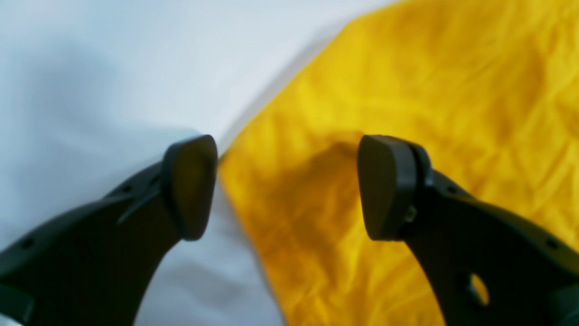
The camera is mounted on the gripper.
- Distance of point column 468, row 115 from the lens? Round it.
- ~12 centimeters
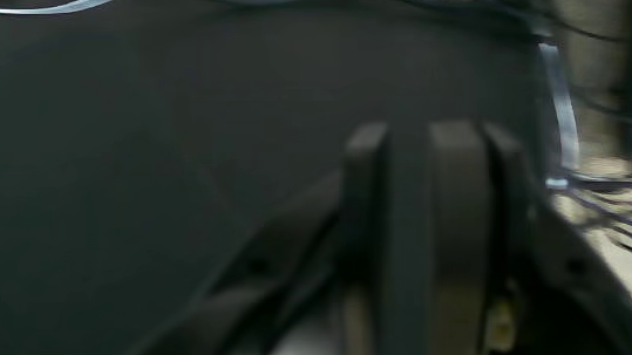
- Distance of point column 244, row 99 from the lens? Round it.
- ~48 centimeters
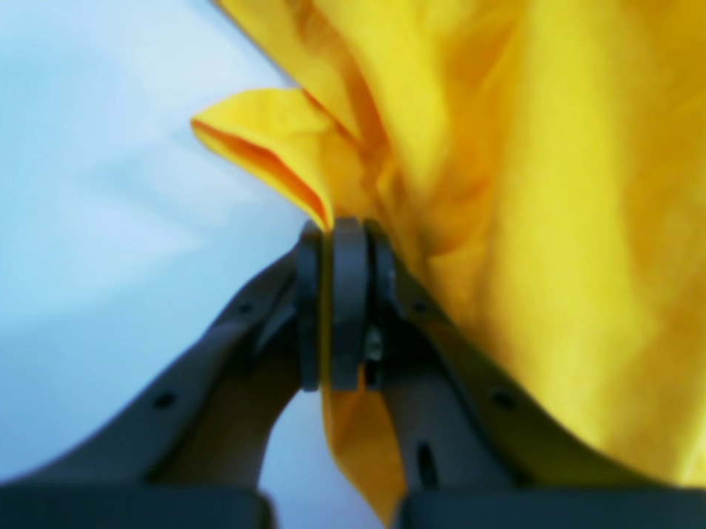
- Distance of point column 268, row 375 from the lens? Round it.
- ~8 centimeters
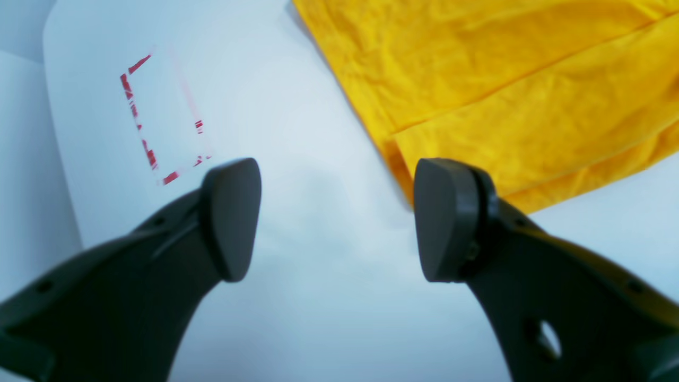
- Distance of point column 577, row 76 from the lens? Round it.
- ~19 centimeters
